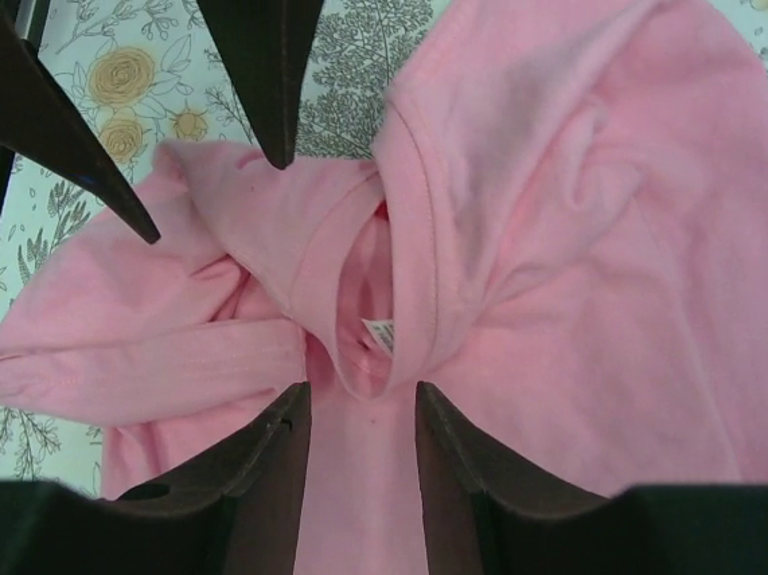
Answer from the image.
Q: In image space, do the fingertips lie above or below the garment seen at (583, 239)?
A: Below
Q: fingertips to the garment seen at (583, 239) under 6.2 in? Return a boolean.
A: True
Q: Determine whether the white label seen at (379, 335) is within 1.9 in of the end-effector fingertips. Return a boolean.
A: False
